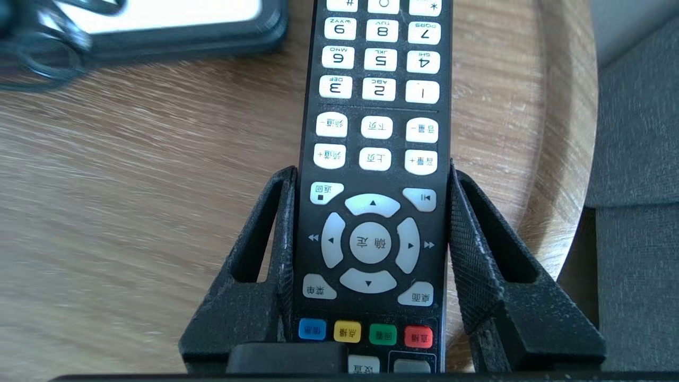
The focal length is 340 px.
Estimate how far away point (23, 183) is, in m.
0.163
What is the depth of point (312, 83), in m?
0.099
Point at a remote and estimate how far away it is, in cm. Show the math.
Position in the image: (377, 127)
Edges: (296, 184), (447, 187)
Size in pixels = √((447 − 296)² + (187 − 184)²) = 151 px
Actual size ≈ 4.2 cm
Depth = focal length × actual size / size in pixels = 340 × 4.2 / 151 = 9.5 cm
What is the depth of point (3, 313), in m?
0.154
